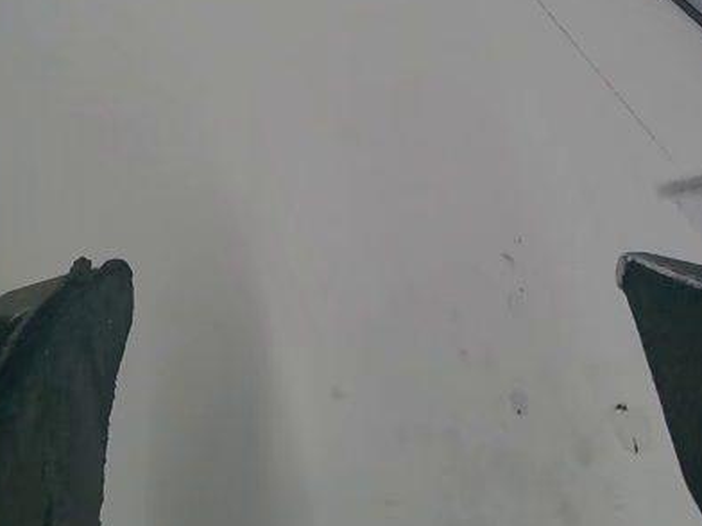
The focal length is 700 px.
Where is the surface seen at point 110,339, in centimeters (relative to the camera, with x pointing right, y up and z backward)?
(-3.1, -1.0, -9.1)

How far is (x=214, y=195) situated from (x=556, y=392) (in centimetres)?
10.7

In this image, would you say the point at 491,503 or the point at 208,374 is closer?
the point at 208,374

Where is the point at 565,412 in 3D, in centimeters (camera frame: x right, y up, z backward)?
(5.8, -4.0, -19.7)

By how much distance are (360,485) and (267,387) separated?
0.03 m

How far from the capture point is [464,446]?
175 millimetres

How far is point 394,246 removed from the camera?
0.611ft

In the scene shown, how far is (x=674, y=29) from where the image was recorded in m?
0.33

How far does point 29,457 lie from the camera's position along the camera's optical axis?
0.07 meters

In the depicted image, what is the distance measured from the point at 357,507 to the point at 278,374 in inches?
1.27

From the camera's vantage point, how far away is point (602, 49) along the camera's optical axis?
0.933 ft

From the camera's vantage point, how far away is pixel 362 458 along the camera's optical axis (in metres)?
0.16

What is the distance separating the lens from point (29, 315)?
7.1 centimetres

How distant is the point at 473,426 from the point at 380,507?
3.5 centimetres

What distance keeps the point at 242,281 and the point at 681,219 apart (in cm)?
18.4

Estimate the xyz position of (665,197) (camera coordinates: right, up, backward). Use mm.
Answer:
(117, 25, -265)

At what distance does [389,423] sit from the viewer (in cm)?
16.6

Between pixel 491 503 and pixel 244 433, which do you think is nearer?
pixel 244 433

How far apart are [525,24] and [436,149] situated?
0.09 metres

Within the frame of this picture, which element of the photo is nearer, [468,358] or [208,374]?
[208,374]

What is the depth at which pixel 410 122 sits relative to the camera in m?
0.20
